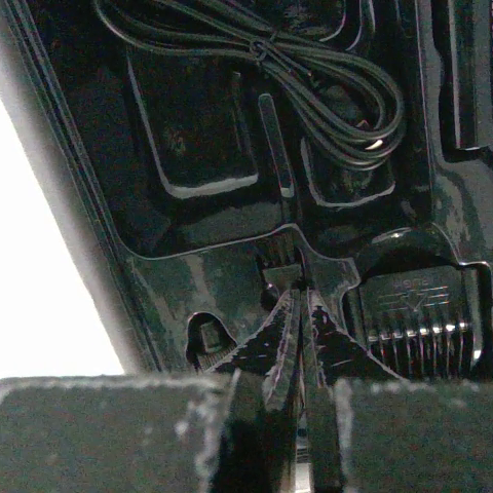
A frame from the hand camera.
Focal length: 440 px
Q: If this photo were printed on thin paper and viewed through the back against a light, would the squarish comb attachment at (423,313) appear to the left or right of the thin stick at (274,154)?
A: left
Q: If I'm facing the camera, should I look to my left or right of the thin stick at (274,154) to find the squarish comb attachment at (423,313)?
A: left
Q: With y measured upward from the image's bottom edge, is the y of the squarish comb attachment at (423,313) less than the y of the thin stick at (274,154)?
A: yes
